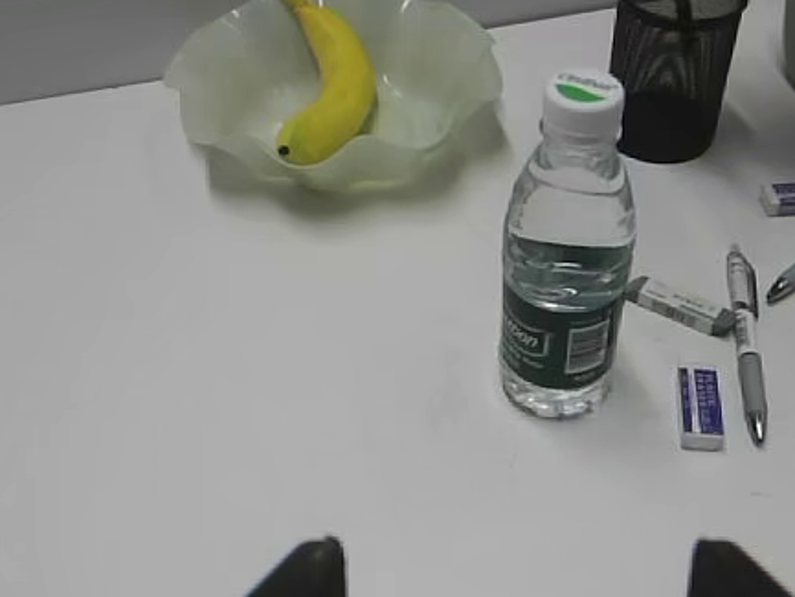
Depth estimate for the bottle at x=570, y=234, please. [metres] 0.371 m
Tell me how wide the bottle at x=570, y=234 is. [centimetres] 5.5 cm
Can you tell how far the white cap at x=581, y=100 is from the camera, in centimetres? 34.2 cm
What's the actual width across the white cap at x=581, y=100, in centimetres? 3.0 cm
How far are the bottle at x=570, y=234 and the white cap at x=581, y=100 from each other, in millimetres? 55 mm
